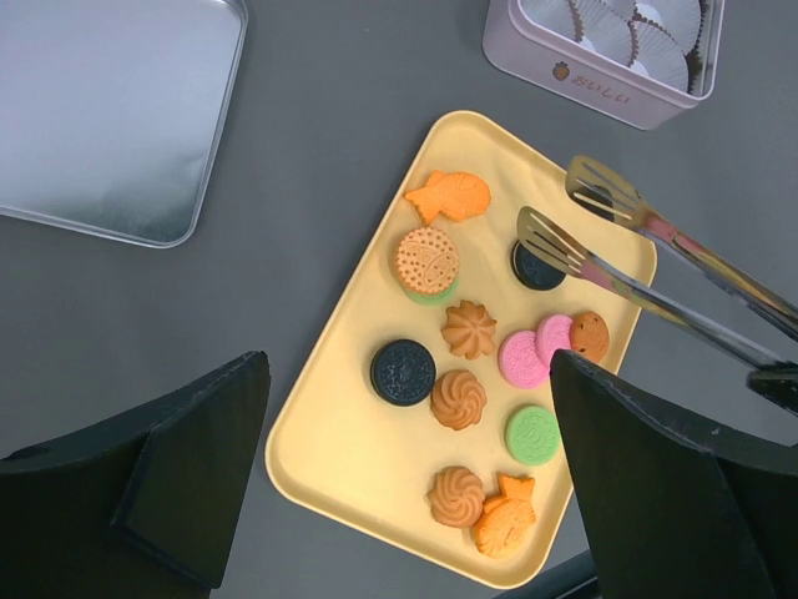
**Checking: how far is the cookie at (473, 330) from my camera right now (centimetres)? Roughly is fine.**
35

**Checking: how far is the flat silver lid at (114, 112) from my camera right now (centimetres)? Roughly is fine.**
30

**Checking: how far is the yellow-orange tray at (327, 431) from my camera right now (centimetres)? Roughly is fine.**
32

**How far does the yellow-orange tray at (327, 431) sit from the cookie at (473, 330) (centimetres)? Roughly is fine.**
12

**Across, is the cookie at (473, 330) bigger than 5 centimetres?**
No

